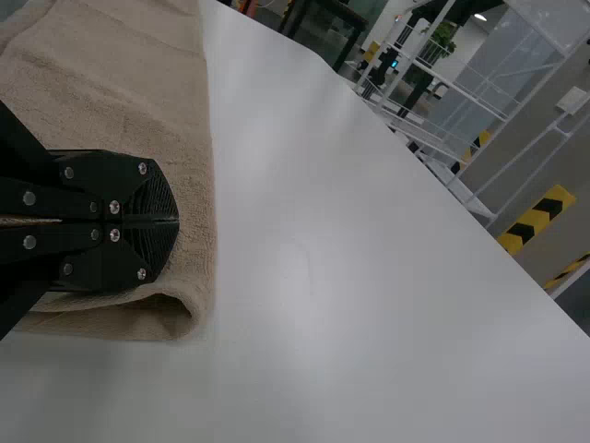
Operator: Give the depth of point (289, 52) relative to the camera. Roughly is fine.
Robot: 86 centimeters
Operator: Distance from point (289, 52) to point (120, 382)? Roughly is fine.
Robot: 86 centimeters
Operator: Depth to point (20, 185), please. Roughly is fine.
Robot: 10 centimeters
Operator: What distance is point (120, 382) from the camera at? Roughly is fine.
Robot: 14 centimeters
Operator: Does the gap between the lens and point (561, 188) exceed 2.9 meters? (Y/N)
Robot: N
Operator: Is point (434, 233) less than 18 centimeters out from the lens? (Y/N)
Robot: N
